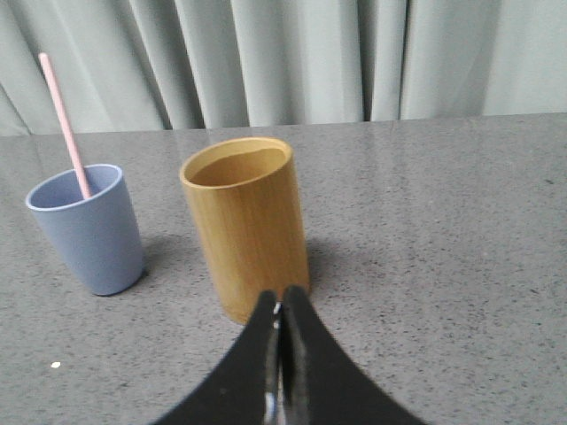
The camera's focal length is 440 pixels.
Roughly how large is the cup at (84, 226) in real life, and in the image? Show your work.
True size ≈ 11.9 cm
Edge pixels: (69, 170), (104, 295)
Size in the image = √((104 − 69)² + (295 − 170)²) = 130 px
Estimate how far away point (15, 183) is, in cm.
66.8
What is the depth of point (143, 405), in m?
0.300
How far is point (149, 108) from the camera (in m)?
0.762
